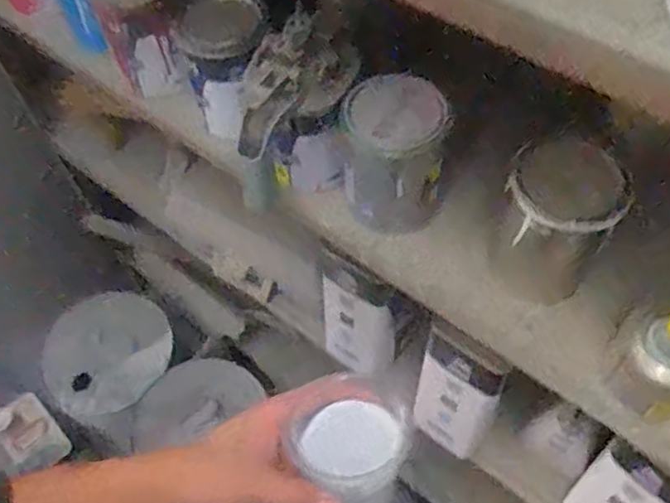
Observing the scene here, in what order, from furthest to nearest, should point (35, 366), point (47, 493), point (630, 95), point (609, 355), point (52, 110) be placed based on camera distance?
point (35, 366) > point (52, 110) > point (609, 355) > point (47, 493) > point (630, 95)

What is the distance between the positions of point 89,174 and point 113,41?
1.355 feet

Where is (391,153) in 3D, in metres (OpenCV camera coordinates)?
(0.058, -0.099, 0.667)

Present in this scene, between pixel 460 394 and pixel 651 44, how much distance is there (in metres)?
0.532

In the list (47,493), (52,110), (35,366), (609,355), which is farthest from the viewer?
(35,366)

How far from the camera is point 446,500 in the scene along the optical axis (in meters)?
1.361

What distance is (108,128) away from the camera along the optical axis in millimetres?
1067

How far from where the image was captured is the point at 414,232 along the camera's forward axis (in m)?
0.702

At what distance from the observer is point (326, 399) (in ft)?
1.410

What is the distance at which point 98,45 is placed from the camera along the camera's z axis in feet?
2.765

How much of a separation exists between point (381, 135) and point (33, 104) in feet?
2.089

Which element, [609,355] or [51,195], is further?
[51,195]

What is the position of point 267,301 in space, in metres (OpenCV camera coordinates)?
(-0.108, 0.080, 1.066)

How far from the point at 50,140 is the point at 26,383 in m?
0.537

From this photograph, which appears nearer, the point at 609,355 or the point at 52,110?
the point at 609,355

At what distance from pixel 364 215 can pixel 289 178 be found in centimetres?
9.6

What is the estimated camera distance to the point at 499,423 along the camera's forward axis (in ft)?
2.901

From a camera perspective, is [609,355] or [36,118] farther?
[36,118]

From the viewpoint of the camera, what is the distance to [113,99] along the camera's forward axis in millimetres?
1001

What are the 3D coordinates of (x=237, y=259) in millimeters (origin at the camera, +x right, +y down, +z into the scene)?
(-166, 14, 1127)

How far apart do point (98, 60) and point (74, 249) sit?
1.996 feet

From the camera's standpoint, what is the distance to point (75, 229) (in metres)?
1.340

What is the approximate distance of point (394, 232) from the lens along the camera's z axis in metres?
0.710
